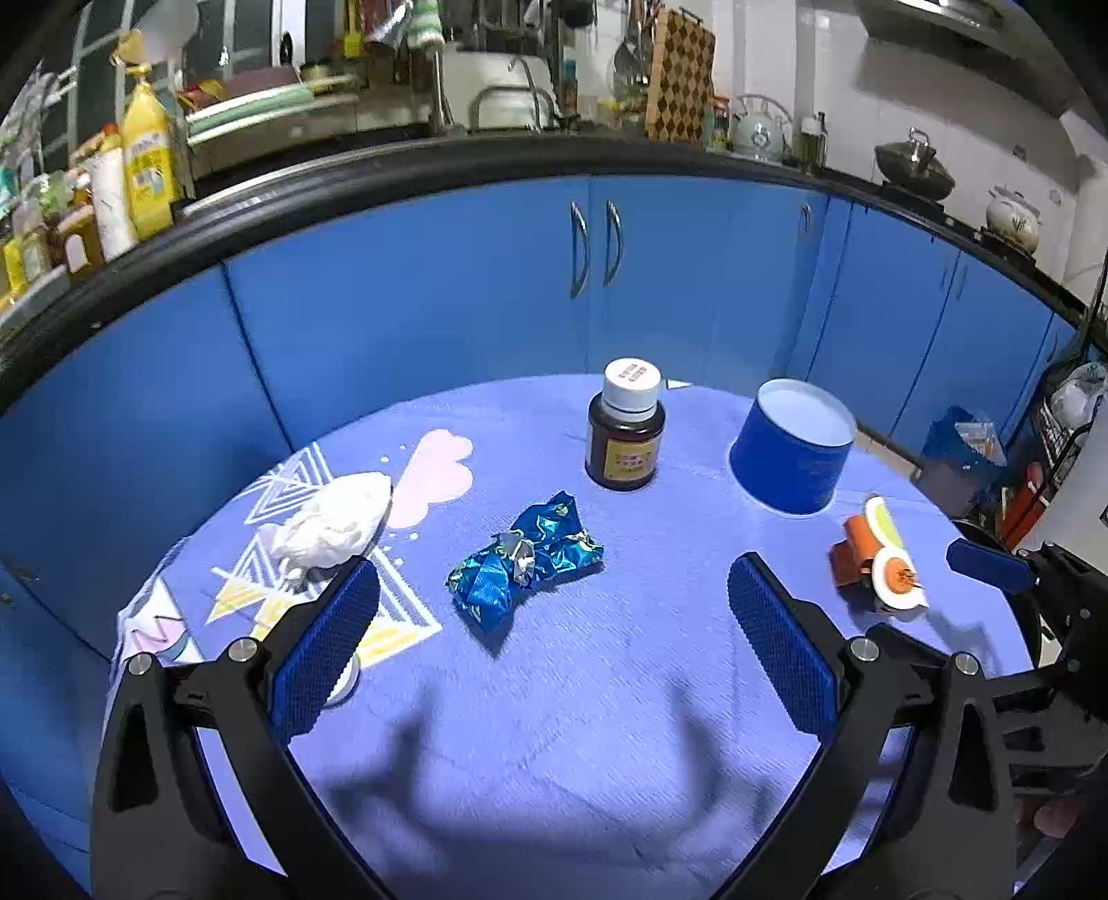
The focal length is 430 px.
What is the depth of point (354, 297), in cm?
30.7
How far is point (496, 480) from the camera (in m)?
0.26
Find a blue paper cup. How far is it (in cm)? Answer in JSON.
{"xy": [793, 451], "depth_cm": 21.3}
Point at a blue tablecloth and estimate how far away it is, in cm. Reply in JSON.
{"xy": [555, 693], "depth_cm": 16.0}
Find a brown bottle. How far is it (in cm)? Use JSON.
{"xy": [625, 430], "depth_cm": 22.3}
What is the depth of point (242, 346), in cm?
26.0
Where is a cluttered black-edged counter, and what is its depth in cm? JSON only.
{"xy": [485, 146], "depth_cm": 32.5}
